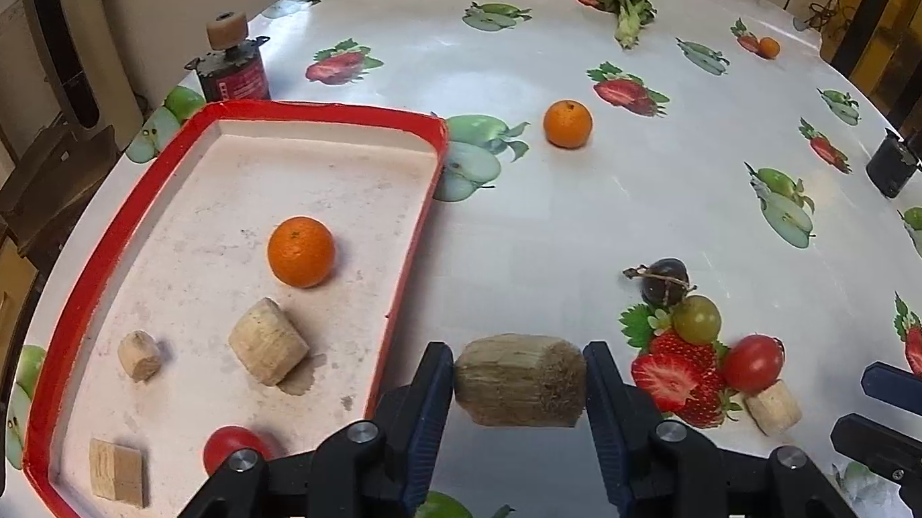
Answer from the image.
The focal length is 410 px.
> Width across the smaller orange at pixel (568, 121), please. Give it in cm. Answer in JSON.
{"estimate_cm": 3.5}
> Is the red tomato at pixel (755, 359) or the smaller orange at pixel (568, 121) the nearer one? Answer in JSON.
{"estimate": "red tomato"}
